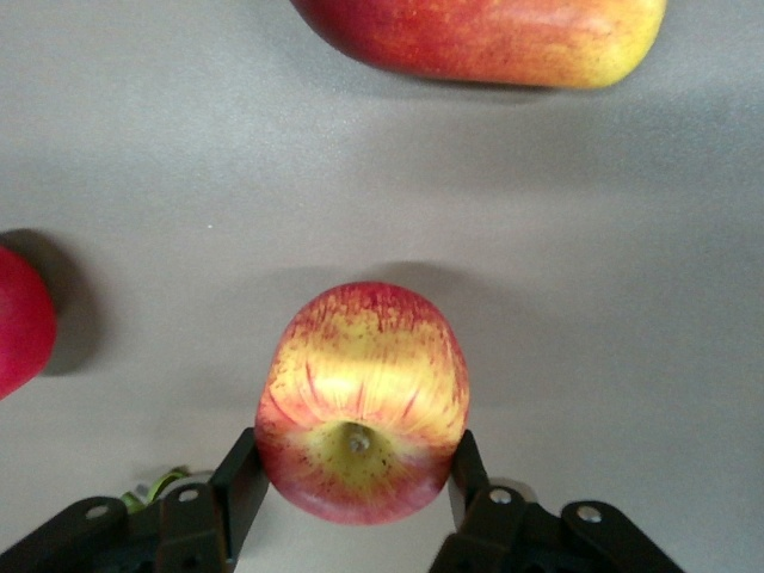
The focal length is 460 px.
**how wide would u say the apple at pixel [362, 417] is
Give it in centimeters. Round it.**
6 cm

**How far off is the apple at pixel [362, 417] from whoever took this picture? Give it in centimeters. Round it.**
13 cm

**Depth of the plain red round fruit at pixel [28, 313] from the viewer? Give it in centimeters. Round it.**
19 cm

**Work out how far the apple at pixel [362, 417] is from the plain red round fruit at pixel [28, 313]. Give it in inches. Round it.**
6 in

